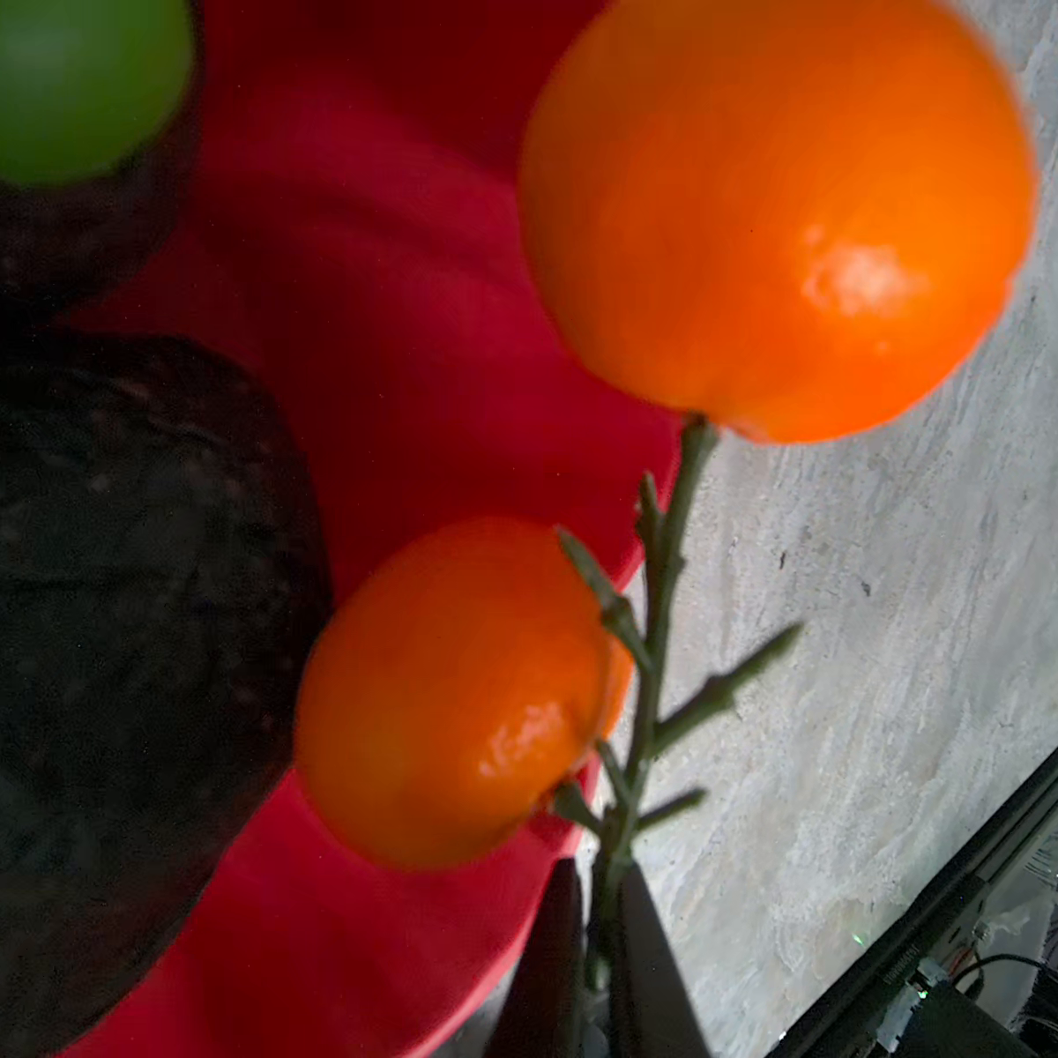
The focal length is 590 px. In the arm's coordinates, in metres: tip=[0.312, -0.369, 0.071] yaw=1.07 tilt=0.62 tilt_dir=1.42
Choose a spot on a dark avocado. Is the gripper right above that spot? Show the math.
Dark avocado: at (44, 570)
Going straight down, the gripper lands at: (539, 835)
Offset right in the picture ≈ -0.055 m
Offset up in the picture ≈ 0.058 m
Picture right, in the arm's axes = (cos(yaw), sin(yaw)) = (cos(1.07), sin(1.07)) = (0.480, 0.877)
Picture up, in the arm's axes = (-sin(yaw), cos(yaw)) = (-0.877, 0.480)
Move = offset right · picture right + offset up · picture up = -0.055 · (0.480, 0.877) + 0.058 · (-0.877, 0.480) = (-0.077, -0.020) m
Goal = tip + move = (0.312, -0.369) + (-0.077, -0.020) = (0.235, -0.389) m
Length of the move = √((-0.077)² + (-0.020)²) = 0.080 m
Lined up (within 0.02 m)? 0.080 ≥ 0.02, so no
